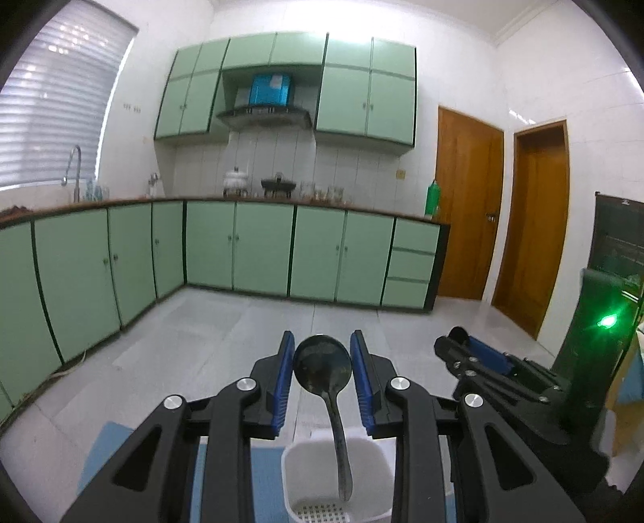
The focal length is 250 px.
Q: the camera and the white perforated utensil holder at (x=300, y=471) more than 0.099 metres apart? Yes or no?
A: yes
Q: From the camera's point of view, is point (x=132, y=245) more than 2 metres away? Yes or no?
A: no
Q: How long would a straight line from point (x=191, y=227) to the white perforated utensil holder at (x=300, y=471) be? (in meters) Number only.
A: 2.05
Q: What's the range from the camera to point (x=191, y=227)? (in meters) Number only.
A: 1.81
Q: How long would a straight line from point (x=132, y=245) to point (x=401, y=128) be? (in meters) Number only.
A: 2.07
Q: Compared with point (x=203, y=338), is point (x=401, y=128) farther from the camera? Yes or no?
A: yes
